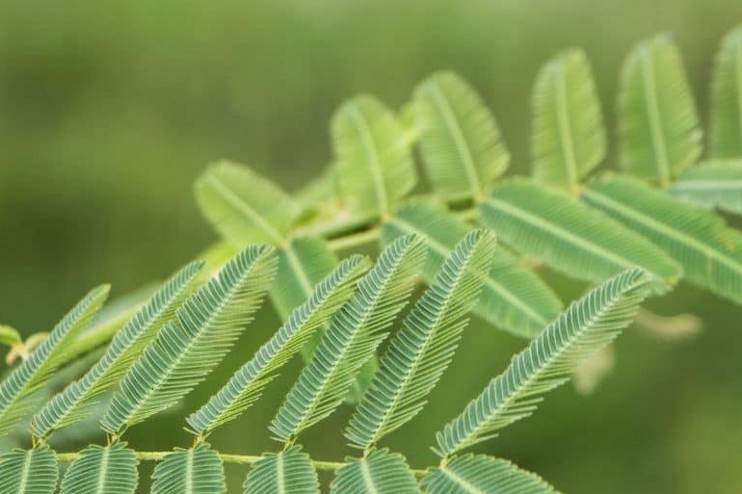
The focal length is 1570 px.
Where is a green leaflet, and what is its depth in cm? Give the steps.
Location: (548, 361)
Edges: (439, 454), (646, 275)
Span in the image = √((646 - 439)² + (454 - 275)²) = 274 px
Physical span ≈ 4.7 cm
Depth = focal length × physical span / span in the image = 1570 × 4.7 / 274 = 26.9 cm
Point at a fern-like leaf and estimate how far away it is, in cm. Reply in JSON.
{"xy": [697, 242], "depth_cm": 33.6}
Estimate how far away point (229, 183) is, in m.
0.362
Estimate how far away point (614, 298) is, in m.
0.268
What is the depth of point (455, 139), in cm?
36.0
